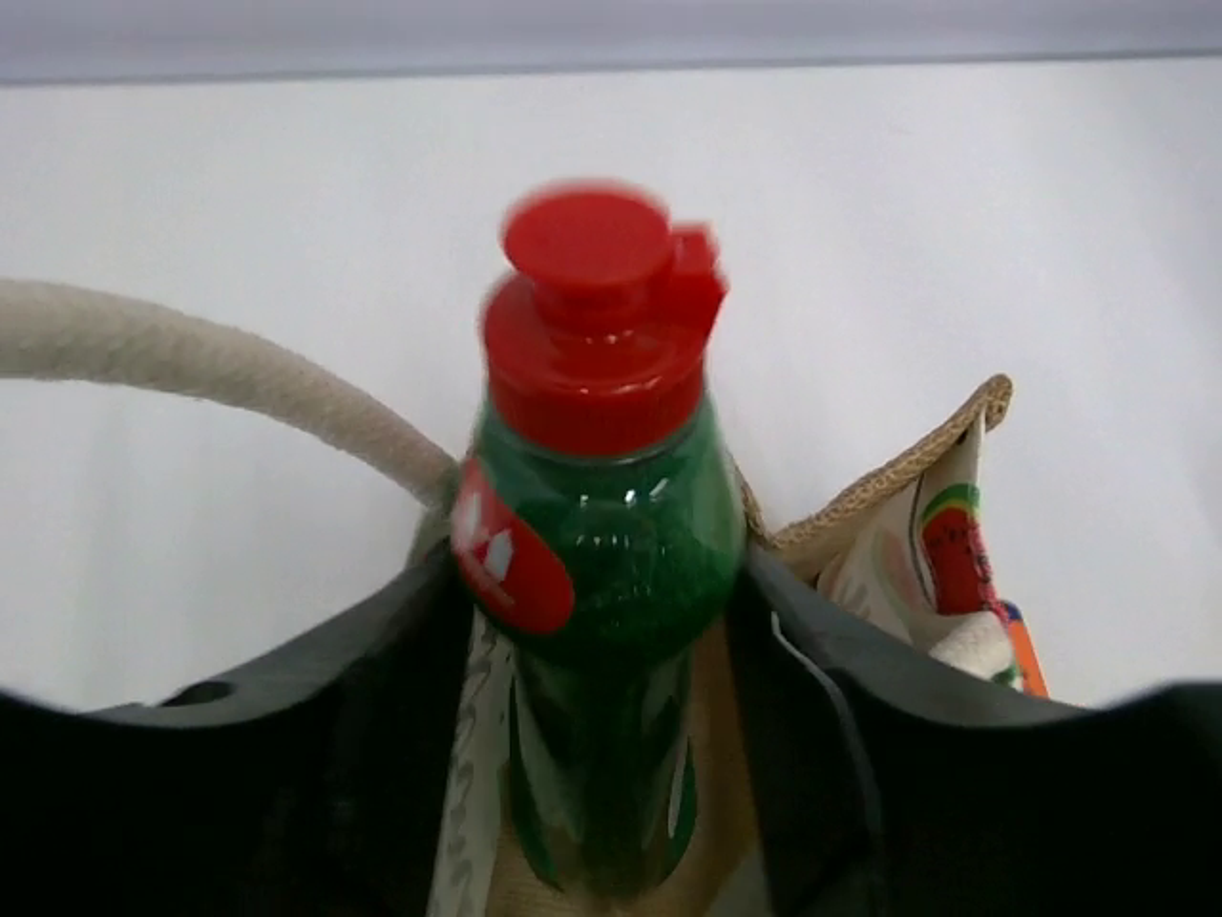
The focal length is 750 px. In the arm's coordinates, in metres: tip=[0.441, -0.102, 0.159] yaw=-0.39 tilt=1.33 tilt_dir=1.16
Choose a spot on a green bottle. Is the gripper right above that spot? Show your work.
Green bottle: pixel (608, 554)
Spot straight below the gripper: (604, 561)
Gap right in the picture ≈ -0.003 m
Gap up in the picture ≈ -0.013 m
Picture right, in the arm's axes = (cos(yaw), sin(yaw)) = (cos(-0.39), sin(-0.39)) = (0.925, -0.380)
Picture up, in the arm's axes = (-sin(yaw), cos(yaw)) = (0.380, 0.925)
Move = gap right * picture right + gap up * picture up = -0.003 * (0.925, -0.380) + (-0.013) * (0.380, 0.925) = (-0.008, -0.011) m
Target = tip + move = (0.441, -0.102) + (-0.008, -0.011) = (0.433, -0.113) m
Length of the move = sqrt((-0.008)^2 + (-0.011)^2) = 0.014 m
Lined up (within 0.02 m)? 0.014 < 0.02, so yes
